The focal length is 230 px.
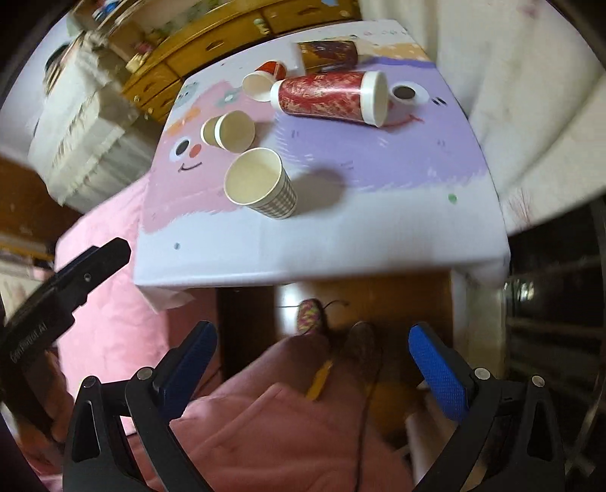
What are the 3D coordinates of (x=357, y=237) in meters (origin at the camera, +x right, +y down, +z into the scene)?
(0.061, -0.030, 0.311)

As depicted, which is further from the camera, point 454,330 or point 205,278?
point 454,330

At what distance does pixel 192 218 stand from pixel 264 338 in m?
0.887

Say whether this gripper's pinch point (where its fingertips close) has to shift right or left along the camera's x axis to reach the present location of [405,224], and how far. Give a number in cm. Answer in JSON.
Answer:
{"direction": "right", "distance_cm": 12.5}

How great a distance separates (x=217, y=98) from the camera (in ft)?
1.543

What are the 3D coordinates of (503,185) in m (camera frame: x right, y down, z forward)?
(0.288, -0.112, 0.249)

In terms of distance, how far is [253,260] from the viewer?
34.6 centimetres

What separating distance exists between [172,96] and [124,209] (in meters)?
0.979

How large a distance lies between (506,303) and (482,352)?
21.2 centimetres

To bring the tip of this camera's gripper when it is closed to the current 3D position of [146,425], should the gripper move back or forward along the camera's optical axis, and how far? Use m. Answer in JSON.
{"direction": "back", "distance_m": 0.089}

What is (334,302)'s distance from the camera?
107.7cm

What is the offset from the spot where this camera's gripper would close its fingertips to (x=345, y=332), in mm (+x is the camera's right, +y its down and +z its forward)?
(150, 303, 906)

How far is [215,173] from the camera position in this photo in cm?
40.1

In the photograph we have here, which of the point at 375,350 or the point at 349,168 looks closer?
the point at 349,168

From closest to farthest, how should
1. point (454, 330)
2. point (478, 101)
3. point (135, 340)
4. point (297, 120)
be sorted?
point (478, 101)
point (297, 120)
point (135, 340)
point (454, 330)

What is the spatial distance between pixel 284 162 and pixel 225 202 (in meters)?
0.125

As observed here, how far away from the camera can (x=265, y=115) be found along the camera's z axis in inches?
15.71

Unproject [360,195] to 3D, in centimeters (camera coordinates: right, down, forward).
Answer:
(6.8, -9.2, 32.0)

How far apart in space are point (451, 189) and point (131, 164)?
7.661 ft

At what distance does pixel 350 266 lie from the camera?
30.8 centimetres

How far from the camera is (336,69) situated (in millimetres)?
365

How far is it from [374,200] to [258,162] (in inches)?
6.61

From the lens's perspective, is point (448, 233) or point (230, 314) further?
point (230, 314)

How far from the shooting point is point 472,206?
0.273 metres

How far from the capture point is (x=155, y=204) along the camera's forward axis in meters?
0.446

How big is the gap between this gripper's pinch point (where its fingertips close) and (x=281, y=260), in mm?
213

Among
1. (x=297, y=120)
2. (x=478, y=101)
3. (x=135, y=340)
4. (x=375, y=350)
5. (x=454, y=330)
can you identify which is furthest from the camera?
(x=375, y=350)
